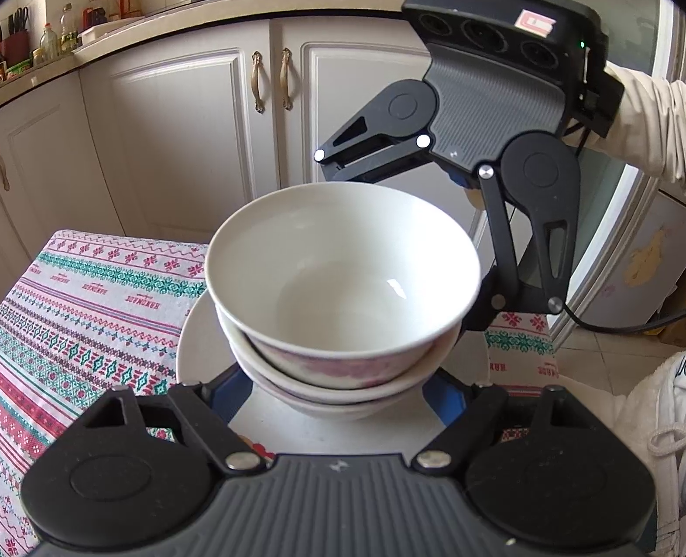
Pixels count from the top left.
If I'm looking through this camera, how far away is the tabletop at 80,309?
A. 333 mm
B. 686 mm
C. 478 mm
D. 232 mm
D
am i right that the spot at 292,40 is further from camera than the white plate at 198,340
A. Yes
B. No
A
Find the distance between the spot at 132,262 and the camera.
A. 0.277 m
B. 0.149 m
A
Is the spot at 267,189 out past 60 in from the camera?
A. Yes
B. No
B
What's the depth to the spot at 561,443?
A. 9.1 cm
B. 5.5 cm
B
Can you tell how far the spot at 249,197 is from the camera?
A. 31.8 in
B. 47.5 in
A
